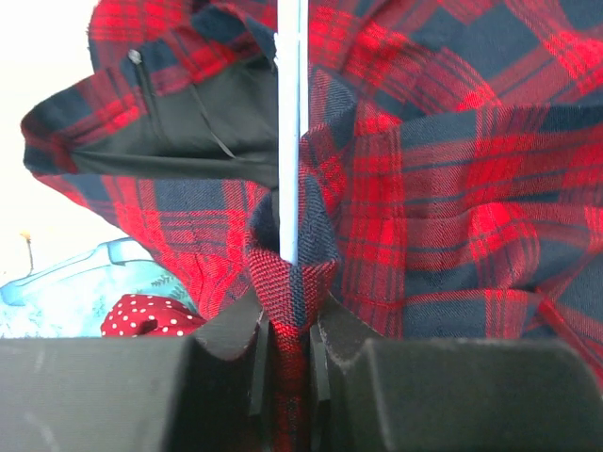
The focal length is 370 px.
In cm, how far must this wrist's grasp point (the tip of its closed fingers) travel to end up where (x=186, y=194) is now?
7.5

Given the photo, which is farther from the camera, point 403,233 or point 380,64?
point 380,64

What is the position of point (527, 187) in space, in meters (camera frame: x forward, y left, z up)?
(0.223, -0.142, 0.025)

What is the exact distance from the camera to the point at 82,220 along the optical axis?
1.181 ft

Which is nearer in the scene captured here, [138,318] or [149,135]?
[138,318]

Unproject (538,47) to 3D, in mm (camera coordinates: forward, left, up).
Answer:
(224, -150, 112)

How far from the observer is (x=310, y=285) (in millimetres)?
92

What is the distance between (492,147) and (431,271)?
0.259 feet

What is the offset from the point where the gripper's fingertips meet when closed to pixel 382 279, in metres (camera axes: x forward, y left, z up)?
(0.073, -0.055, -0.012)

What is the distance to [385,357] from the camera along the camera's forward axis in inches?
1.30

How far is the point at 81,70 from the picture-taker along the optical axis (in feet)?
1.209

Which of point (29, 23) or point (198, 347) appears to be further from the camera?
point (29, 23)

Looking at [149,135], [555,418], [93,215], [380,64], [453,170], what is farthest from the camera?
[93,215]

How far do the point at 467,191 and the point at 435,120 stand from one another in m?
0.046

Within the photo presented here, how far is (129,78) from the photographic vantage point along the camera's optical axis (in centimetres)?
30.5

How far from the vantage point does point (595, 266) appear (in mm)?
250

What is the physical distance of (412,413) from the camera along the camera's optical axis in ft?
0.097

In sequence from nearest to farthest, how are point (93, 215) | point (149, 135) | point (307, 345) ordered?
point (307, 345), point (149, 135), point (93, 215)

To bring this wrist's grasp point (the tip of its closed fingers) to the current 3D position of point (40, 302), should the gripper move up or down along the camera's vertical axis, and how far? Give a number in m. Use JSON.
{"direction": "down", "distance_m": 0.056}

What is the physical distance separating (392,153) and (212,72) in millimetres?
167

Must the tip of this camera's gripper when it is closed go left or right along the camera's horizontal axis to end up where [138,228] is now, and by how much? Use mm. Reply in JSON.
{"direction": "left", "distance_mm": 84}

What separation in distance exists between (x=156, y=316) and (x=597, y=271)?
1.013ft

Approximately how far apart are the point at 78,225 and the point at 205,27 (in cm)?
22.5

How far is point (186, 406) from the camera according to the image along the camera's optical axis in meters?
0.038

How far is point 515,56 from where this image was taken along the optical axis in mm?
226

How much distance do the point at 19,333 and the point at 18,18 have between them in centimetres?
33.3

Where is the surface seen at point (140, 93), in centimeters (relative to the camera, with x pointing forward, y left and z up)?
(30.5, 12.7, 11.3)
